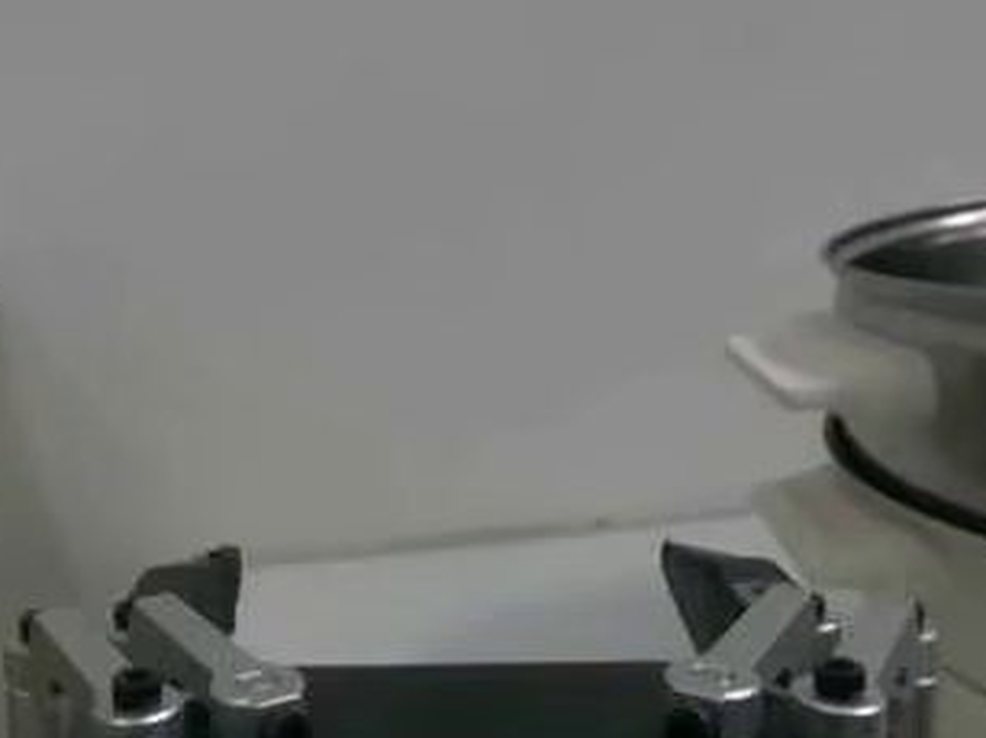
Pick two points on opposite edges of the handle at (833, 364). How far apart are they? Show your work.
Real size ≈ 6.9 cm
Edges: (728, 351), (933, 377)
Size in pixels = sqrt((933 - 728)^2 + (377 - 351)^2) = 207 px
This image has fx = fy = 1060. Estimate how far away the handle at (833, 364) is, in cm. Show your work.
Distance = focal length * real size / size in pixels = 1060 * 6.9 / 207 = 35.3 cm
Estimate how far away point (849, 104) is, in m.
0.678
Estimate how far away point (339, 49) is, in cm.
69.1
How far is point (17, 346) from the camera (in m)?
0.737
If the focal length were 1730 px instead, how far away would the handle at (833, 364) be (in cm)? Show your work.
Distance = focal length * real size / size in pixels = 1730 * 6.9 / 207 = 57.7 cm
